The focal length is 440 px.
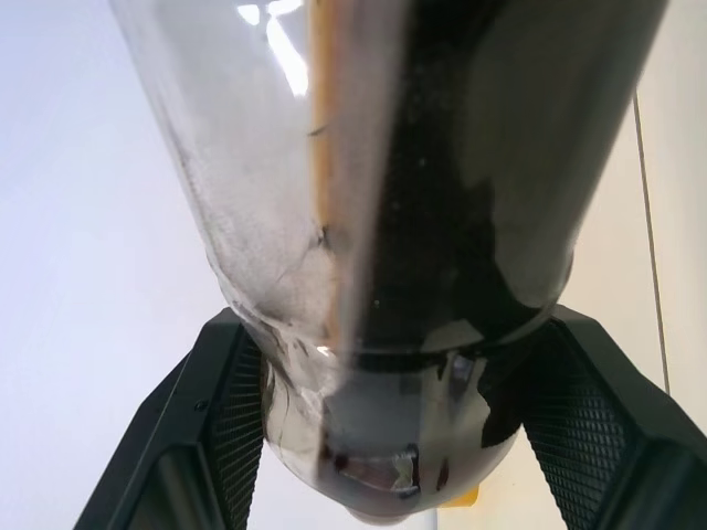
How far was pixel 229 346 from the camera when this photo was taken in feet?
0.237

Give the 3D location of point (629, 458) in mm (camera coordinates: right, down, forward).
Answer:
(38, 27, 60)

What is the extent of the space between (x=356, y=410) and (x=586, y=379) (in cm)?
3.6

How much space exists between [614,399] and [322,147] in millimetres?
56

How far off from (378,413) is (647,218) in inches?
9.48

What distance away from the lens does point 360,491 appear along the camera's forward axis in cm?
7.7

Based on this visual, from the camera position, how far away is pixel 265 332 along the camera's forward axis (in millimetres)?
68

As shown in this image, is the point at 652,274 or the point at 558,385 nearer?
the point at 558,385

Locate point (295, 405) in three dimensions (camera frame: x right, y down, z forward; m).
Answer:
(-0.010, 0.023, 0.072)

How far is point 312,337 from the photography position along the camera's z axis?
0.063 meters

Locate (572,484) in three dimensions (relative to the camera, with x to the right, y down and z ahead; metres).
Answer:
(0.036, 0.035, 0.070)

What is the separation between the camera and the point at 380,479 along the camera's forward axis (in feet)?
0.246

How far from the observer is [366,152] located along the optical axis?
60mm

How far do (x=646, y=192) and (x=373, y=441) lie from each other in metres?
0.241

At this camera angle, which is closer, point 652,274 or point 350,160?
point 350,160

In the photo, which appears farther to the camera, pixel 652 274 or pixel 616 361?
pixel 652 274

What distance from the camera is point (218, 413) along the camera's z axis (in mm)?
63

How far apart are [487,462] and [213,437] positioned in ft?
0.164

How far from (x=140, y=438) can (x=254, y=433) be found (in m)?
0.020

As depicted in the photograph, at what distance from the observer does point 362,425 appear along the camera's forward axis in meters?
0.069

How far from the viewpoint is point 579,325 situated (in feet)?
0.251
